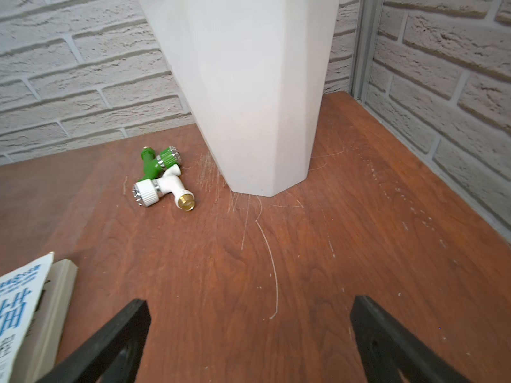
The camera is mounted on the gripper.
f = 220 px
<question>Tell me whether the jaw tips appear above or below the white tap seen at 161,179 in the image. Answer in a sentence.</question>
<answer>In the image, the jaw tips are below the white tap seen at 161,179.</answer>
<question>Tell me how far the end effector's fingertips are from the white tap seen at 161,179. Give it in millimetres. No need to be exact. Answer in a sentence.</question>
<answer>I'd put it at 296 mm.</answer>
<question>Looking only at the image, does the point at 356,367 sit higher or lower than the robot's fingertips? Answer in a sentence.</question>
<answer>The point at 356,367 is lower in the image.</answer>
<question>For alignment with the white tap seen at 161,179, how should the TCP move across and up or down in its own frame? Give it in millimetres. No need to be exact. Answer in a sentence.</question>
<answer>You'd move 148 mm left and 54 mm down.</answer>
